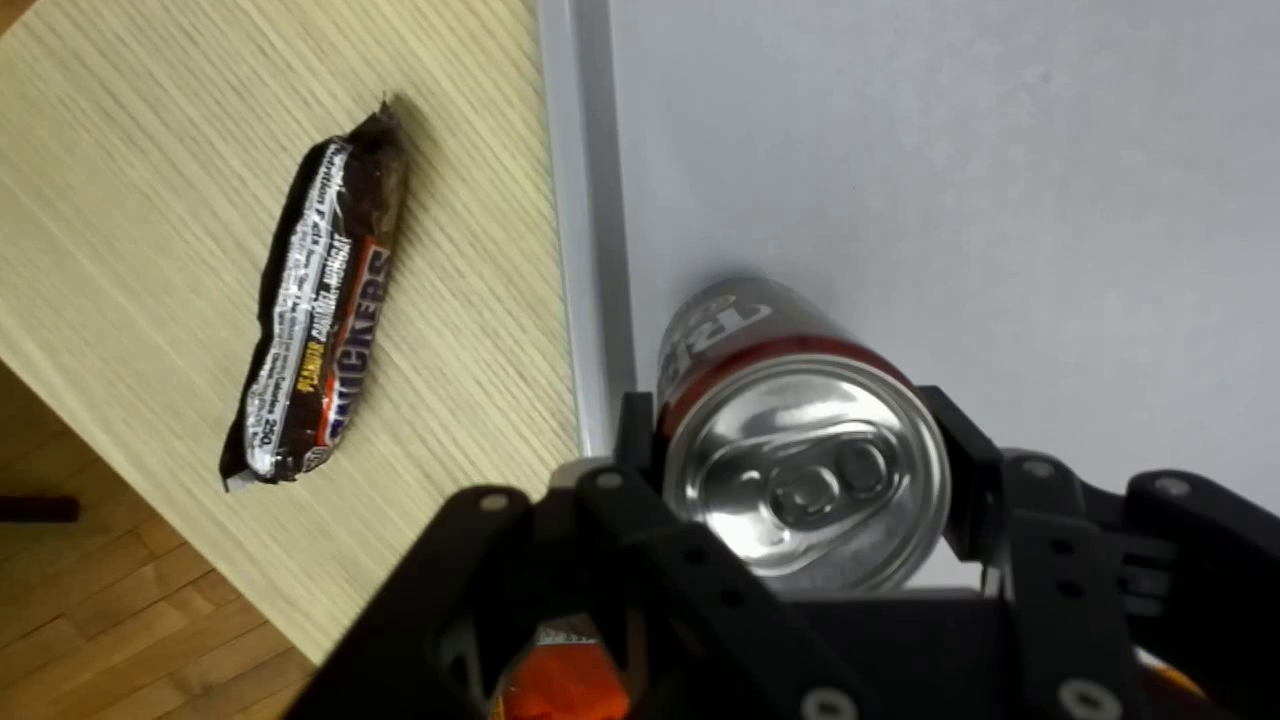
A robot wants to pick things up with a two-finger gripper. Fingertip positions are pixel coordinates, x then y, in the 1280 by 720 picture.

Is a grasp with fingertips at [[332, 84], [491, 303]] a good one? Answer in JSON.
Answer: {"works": false, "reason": "off_balance"}

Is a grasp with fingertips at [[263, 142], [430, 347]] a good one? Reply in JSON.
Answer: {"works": true}

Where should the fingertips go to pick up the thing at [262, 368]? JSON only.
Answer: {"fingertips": [[257, 282], [403, 338]]}

